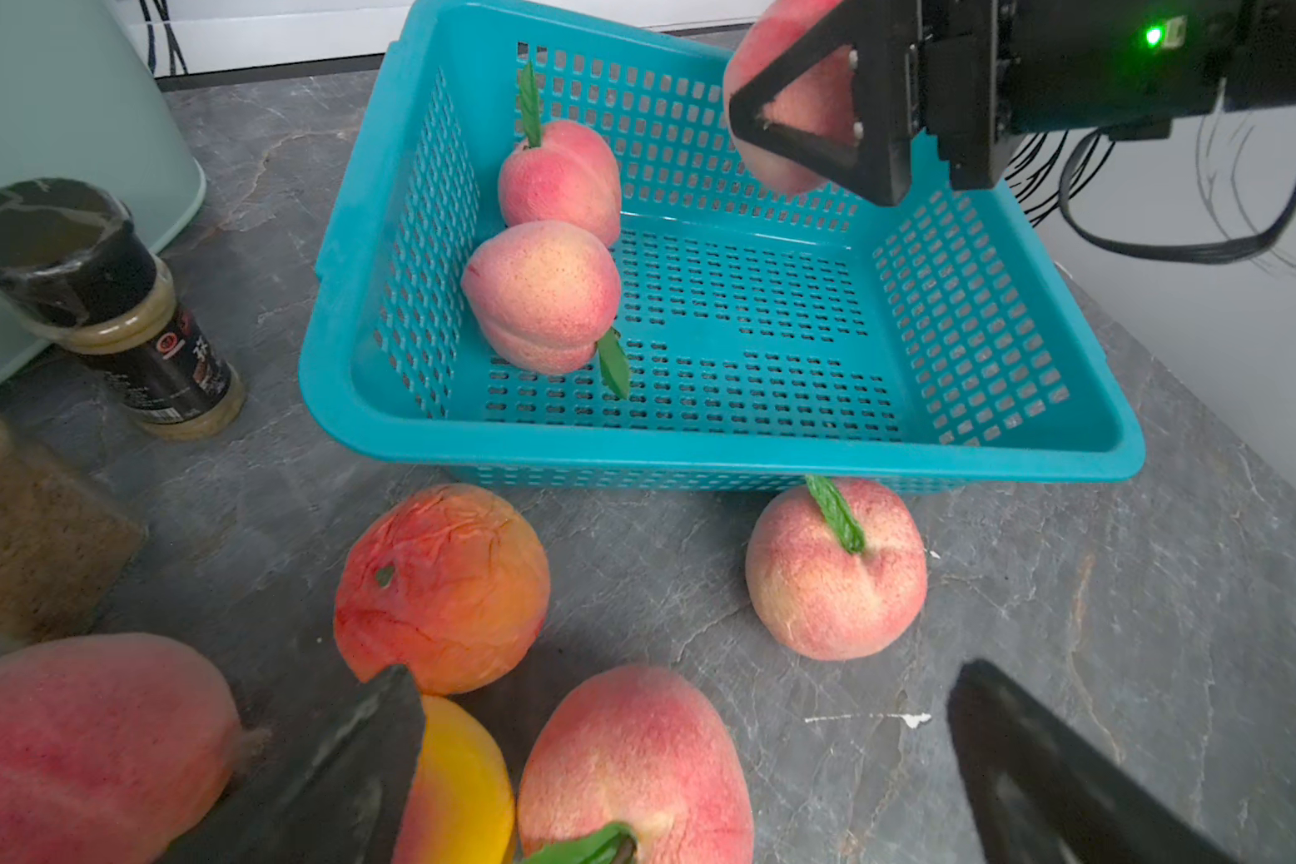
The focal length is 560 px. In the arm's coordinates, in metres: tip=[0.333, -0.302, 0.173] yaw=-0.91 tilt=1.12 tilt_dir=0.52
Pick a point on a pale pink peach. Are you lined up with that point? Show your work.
Pale pink peach: at (638, 765)
Where the gripper would land if it went straight down: (593, 741)
Offset right in the picture ≈ 0.014 m
Offset up in the picture ≈ -0.006 m
Picture right, in the arm's axes = (cos(yaw), sin(yaw)) = (cos(-0.91), sin(-0.91)) = (0.614, -0.790)
Picture up, in the arm's axes = (-sin(yaw), cos(yaw)) = (0.790, 0.614)
Move = offset right × picture right + offset up × picture up = 0.014 × (0.614, -0.790) + (-0.006) × (0.790, 0.614) = (0.004, -0.015) m
Goal = tip + move = (0.333, -0.302) + (0.004, -0.015) = (0.337, -0.317) m
Length of the move = √(0.004² + (-0.015)²) = 0.016 m
Lined up (within 0.02 m)? 0.016 < 0.02, so yes
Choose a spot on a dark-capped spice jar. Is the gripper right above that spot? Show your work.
Dark-capped spice jar: at (107, 306)
Where the gripper would land if it went straight down: (593, 741)
Offset right in the picture ≈ -0.174 m
Offset up in the picture ≈ 0.110 m
Picture right, in the arm's axes = (cos(yaw), sin(yaw)) = (cos(-0.91), sin(-0.91)) = (0.614, -0.790)
Picture up, in the arm's axes = (-sin(yaw), cos(yaw)) = (0.790, 0.614)
Move = offset right × picture right + offset up × picture up = -0.174 × (0.614, -0.790) + 0.110 × (0.790, 0.614) = (-0.020, 0.205) m
Goal = tip + move = (0.333, -0.302) + (-0.020, 0.205) = (0.313, -0.097) m
Length of the move = √((-0.020)² + 0.205²) = 0.206 m
Lined up (within 0.02 m)? 0.206 ≥ 0.02, so no
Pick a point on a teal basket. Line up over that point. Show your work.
Teal basket: at (720, 462)
Where the gripper would land if it went straight down: (593, 741)
Offset right in the picture ≈ 0.031 m
Offset up in the picture ≈ 0.074 m
Picture right, in the arm's axes = (cos(yaw), sin(yaw)) = (cos(-0.91), sin(-0.91)) = (0.614, -0.790)
Picture up, in the arm's axes = (-sin(yaw), cos(yaw)) = (0.790, 0.614)
Move = offset right × picture right + offset up × picture up = 0.031 × (0.614, -0.790) + 0.074 × (0.790, 0.614) = (0.077, 0.021) m
Goal = tip + move = (0.333, -0.302) + (0.077, 0.021) = (0.410, -0.281) m
Length of the move = √(0.077² + 0.021²) = 0.080 m
Lined up before the move (within 0.02 m)? 0.080 ≥ 0.02, so no
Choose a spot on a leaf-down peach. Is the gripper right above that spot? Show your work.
Leaf-down peach: at (543, 293)
Where the gripper would land if it went straight down: (593, 741)
Offset right in the picture ≈ -0.039 m
Offset up in the picture ≈ 0.162 m
Picture right, in the arm's axes = (cos(yaw), sin(yaw)) = (cos(-0.91), sin(-0.91)) = (0.614, -0.790)
Picture up, in the arm's axes = (-sin(yaw), cos(yaw)) = (0.790, 0.614)
Move = offset right × picture right + offset up × picture up = -0.039 × (0.614, -0.790) + 0.162 × (0.790, 0.614) = (0.104, 0.130) m
Goal = tip + move = (0.333, -0.302) + (0.104, 0.130) = (0.437, -0.172) m
Length of the move = √(0.104² + 0.130²) = 0.166 m
Lined up (within 0.02 m)? 0.166 ≥ 0.02, so no
